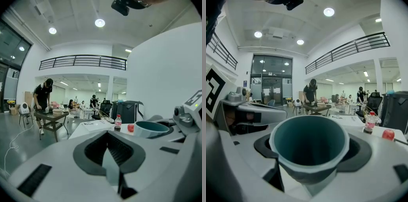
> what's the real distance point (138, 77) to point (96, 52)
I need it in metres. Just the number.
2.99
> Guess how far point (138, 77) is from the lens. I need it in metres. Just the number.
1.89
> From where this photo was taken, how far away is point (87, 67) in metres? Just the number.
2.94
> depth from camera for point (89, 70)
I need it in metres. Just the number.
2.92
